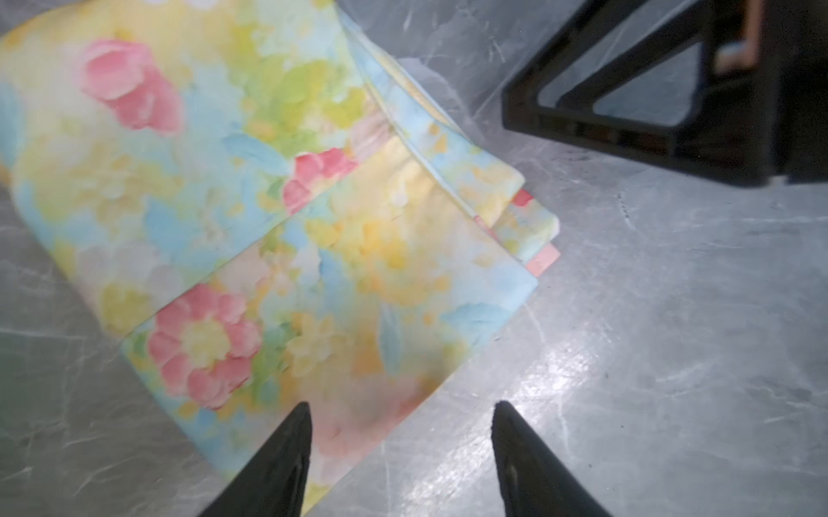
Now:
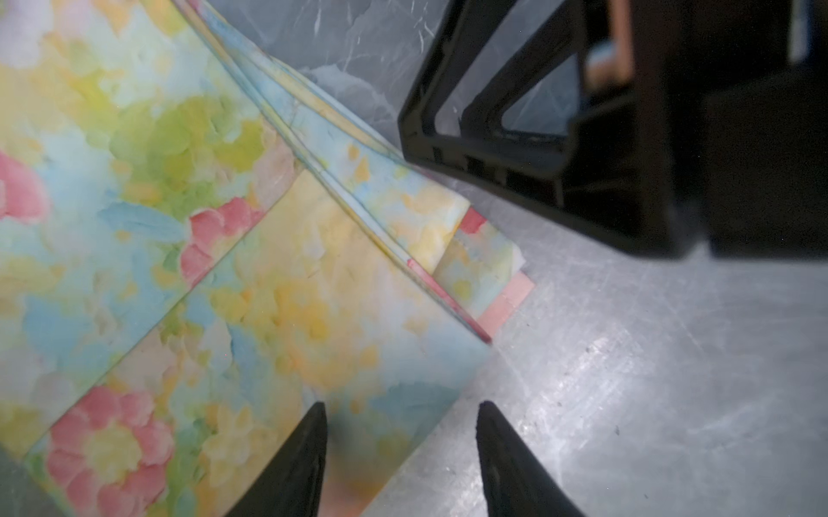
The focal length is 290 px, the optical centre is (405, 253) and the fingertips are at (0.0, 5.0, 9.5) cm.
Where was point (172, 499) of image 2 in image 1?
[257, 384]
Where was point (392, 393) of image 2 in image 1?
[459, 310]
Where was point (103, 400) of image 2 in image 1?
[204, 296]
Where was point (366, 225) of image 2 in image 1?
[443, 186]
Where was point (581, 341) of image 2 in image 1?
[587, 304]
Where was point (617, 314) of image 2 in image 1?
[615, 287]
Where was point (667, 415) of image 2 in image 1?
[644, 366]
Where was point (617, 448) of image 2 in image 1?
[605, 388]
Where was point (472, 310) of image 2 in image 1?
[521, 259]
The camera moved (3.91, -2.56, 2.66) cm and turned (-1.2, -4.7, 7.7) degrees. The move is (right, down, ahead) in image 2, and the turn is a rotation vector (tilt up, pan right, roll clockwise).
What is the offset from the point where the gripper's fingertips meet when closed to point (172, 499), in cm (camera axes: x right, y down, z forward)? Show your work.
Same point in image 1: (257, 384)
Lens distortion: small
Without the rotation = (257, 384) rotated by (1.2, 4.7, -7.7) degrees = (304, 389)
Shift in x = 304 - 172 = 132 px
Pixels from centre = 304 - 405 = -101 px
Depth = (focal length * move right - pixels from centre * move ahead) / shift = (290 * 3.91 - (-101) * 2.66) / 132 = (1133.9 - (-268.66)) / 132 = 1402.56 / 132 = 10.6 cm
Right of the camera: about -8.5 cm
Down from the camera: about 8.4 cm
Offset = (right, down, depth) - fingertips = (-8.5, 8.4, 10.6) - (0.0, 5.0, 9.5) = (-8.5, 3.4, 1.1) cm
Would the fingertips close on that exact spot? no
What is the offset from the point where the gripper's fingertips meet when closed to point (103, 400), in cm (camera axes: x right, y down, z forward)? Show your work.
Same point in image 1: (204, 296)
Lens distortion: small
Without the rotation = (204, 296) rotated by (1.2, 4.7, -7.7) degrees = (245, 311)
Shift in x = 245 - 103 = 142 px
Pixels from centre = 245 - 405 = -160 px
Depth = (focal length * move right - pixels from centre * move ahead) / shift = (290 * 3.91 - (-160) * 2.66) / 142 = (1133.9 - (-425.6)) / 142 = 1559.5 / 142 = 11.0 cm
Right of the camera: about -11.5 cm
Down from the camera: about 5.2 cm
Offset = (right, down, depth) - fingertips = (-11.5, 5.2, 11.0) - (0.0, 5.0, 9.5) = (-11.5, 0.2, 1.5) cm
Would the fingertips close on that exact spot? no
